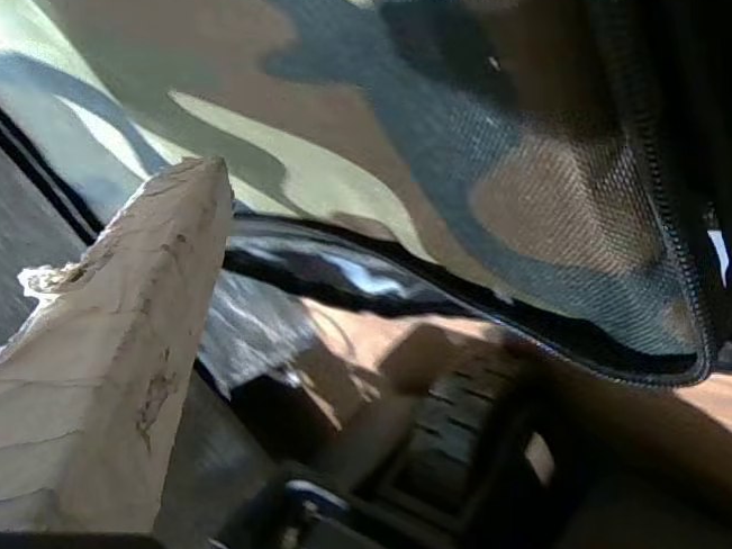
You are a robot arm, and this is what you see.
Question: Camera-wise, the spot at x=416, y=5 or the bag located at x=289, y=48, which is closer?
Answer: The spot at x=416, y=5, I think.

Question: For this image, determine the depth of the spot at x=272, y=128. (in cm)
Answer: Depth: 23.0 cm.

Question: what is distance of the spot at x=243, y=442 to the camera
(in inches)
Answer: It's roughly 38.3 in from the lens.

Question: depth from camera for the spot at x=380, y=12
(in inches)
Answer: 5.6 in or so.

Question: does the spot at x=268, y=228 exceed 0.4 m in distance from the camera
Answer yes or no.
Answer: no

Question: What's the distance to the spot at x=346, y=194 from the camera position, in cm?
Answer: Roughly 23.9 cm.

